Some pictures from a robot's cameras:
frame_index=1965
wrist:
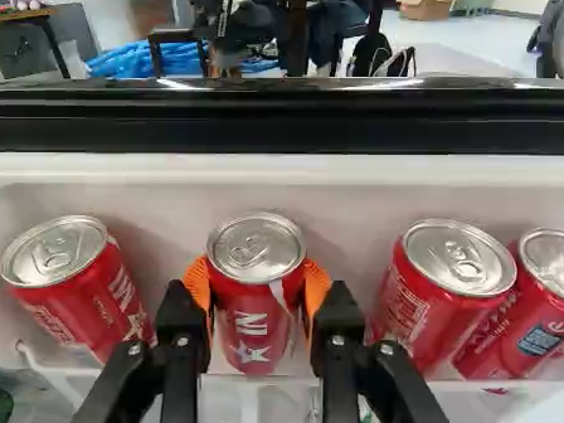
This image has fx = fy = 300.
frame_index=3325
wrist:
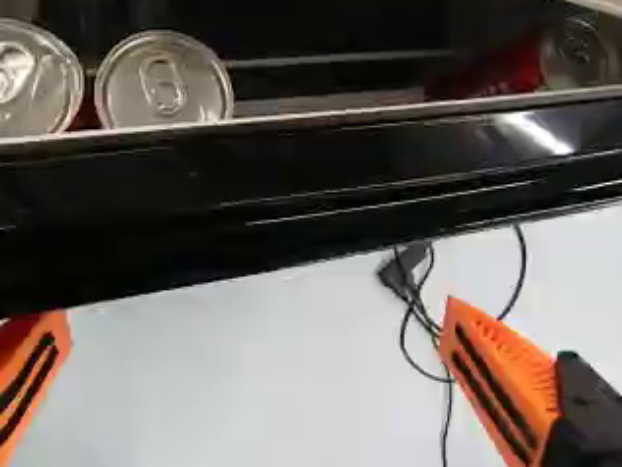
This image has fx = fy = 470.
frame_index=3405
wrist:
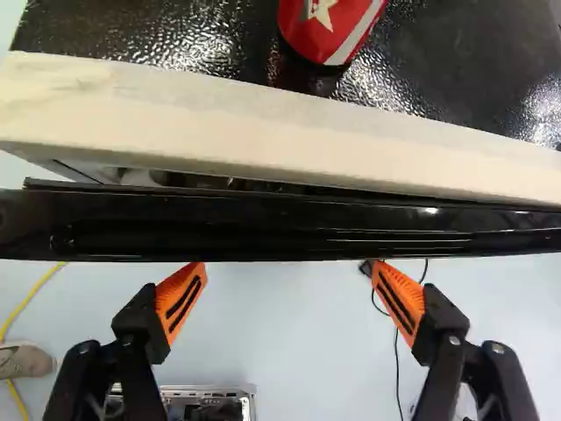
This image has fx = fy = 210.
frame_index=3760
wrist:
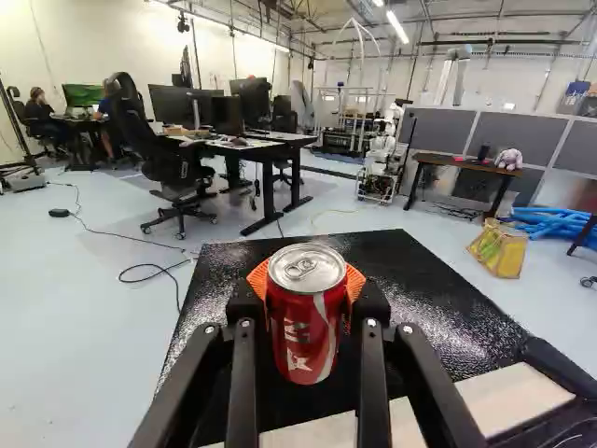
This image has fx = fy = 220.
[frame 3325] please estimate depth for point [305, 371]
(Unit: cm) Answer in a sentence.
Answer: From where the picture was taken, point [305, 371] is about 98 cm away.
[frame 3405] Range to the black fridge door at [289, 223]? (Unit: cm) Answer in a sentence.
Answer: The black fridge door at [289, 223] appears at a camera distance of 13 cm.
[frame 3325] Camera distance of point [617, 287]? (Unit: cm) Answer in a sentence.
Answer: Point [617, 287] appears at a camera distance of 131 cm.
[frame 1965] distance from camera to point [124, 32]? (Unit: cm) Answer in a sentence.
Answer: Seen from the camera, point [124, 32] lies at a depth of 296 cm.
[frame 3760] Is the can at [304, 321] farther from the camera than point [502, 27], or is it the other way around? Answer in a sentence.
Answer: Out of the can at [304, 321] and point [502, 27], the one further from the camera is point [502, 27].
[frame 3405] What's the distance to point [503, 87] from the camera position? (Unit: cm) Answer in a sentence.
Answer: Point [503, 87] appears at a camera distance of 18 cm.
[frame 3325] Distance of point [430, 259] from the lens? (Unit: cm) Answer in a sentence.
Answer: The distance between the camera and point [430, 259] comes out to 110 cm.
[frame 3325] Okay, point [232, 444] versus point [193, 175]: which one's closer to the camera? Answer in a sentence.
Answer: Comparing point [232, 444] and point [193, 175], the smaller distance from the camera belongs to point [193, 175].
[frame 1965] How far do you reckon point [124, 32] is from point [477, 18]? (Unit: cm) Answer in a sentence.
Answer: In the real scene, point [124, 32] and point [477, 18] are separated by 604 cm, point to point.
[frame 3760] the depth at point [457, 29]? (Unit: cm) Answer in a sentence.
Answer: Point [457, 29] lies at roughly 539 cm from the camera.
